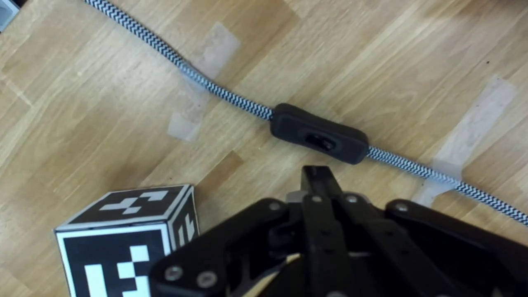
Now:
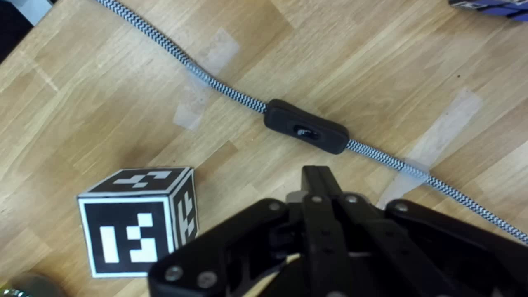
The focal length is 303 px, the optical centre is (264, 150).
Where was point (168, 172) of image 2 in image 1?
[164, 192]
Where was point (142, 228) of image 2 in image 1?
[136, 264]
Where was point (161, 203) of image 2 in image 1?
[158, 231]
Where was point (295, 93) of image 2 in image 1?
[306, 91]
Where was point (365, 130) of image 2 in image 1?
[387, 130]
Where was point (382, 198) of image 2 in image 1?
hidden
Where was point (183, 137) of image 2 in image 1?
[179, 150]
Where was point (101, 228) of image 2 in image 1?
[86, 267]
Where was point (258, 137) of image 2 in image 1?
[265, 145]
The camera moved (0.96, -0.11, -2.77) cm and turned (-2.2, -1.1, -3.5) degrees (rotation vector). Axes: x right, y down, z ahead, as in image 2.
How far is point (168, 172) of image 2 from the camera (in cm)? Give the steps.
In image 1: (164, 192)
Lens distortion: small
With the camera's turn undone = (164, 192) rotated by (2.2, 1.1, 3.5) degrees = (169, 174)
Shift in y = 174 - 172 = 2 px, too small to triangulate
Depth by eye ≈ 20.4 cm
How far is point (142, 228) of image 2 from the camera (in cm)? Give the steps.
In image 1: (136, 264)
Lens distortion: small
With the camera's turn undone = (136, 264) rotated by (2.2, 1.1, 3.5) degrees = (138, 242)
Shift in y = 242 - 228 = 14 px
Pixels from centre = 242 - 150 = 92 px
Depth = (focal length · move down - pixels from centre · move ahead) / shift = (303 · (-0.11) - 92 · (-2.77)) / 14 = (-33.33 - (-254.84)) / 14 = 221.51 / 14 = 15.8 cm
